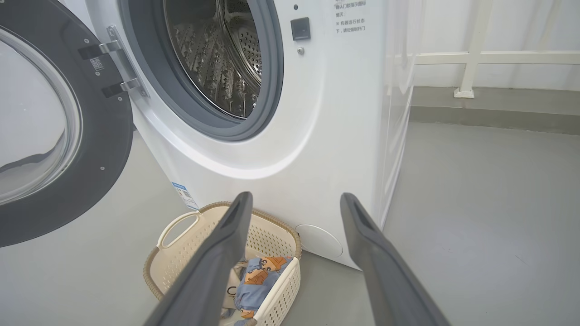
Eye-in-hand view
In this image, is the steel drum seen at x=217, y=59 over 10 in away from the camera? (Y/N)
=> Y
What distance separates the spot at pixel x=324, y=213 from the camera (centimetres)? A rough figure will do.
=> 41 cm
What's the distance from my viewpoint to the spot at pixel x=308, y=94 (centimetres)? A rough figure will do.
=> 30 cm
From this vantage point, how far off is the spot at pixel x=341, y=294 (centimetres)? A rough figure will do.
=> 46 cm
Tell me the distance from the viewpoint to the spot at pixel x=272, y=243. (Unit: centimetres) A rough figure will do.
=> 53 cm
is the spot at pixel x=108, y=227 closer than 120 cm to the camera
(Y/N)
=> Y
